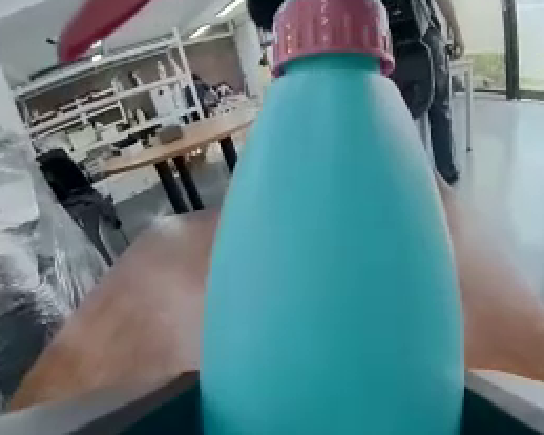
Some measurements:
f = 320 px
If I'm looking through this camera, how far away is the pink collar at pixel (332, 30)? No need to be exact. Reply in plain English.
The pink collar at pixel (332, 30) lies at roughly 7 cm from the camera.
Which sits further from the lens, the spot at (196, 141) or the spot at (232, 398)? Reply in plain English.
Given the spot at (232, 398) and the spot at (196, 141), the farther one from the lens is the spot at (196, 141).
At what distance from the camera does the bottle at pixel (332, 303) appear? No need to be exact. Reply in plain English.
The bottle at pixel (332, 303) sits 7 cm from the camera.
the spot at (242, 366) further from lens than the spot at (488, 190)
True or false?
False.
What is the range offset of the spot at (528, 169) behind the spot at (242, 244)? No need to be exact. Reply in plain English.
In this image, the spot at (528, 169) is behind the spot at (242, 244) by roughly 171 cm.
